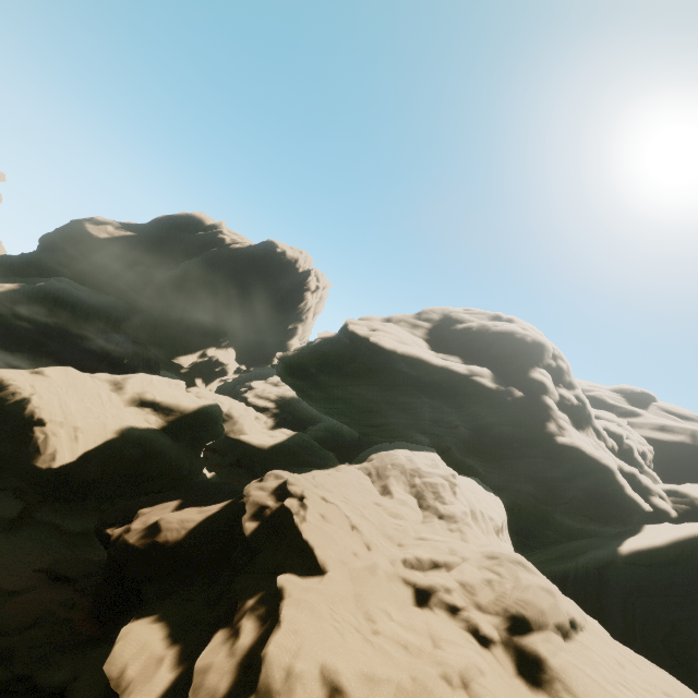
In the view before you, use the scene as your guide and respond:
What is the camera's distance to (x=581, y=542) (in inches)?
1118

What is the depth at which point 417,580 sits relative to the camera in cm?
987

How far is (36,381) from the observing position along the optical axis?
71.9 feet

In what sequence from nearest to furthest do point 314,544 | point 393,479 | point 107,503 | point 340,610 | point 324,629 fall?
point 324,629 < point 340,610 < point 314,544 < point 393,479 < point 107,503

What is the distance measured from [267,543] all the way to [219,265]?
160 ft

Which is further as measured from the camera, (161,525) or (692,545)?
(692,545)

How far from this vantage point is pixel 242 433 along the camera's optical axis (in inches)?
1700

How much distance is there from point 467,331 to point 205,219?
194 ft

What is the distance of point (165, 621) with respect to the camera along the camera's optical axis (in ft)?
28.6

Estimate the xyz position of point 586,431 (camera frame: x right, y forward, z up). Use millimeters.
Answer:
(22281, 32781, -7734)

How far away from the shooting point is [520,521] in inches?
1293

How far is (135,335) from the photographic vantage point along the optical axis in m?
46.1

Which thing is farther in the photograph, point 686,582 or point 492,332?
point 492,332

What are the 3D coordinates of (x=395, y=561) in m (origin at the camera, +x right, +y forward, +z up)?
(1.35, 10.20, -6.20)

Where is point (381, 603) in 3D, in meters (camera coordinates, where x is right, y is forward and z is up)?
(0.81, 8.77, -6.40)

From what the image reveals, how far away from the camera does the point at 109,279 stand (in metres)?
53.3

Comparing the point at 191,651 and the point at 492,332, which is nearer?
the point at 191,651

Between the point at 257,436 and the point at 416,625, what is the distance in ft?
119

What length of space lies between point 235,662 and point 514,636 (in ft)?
22.1

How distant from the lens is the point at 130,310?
49.5 metres

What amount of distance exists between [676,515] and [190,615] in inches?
1623

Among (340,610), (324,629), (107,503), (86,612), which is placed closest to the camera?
(324,629)

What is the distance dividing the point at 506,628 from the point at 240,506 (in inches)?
333
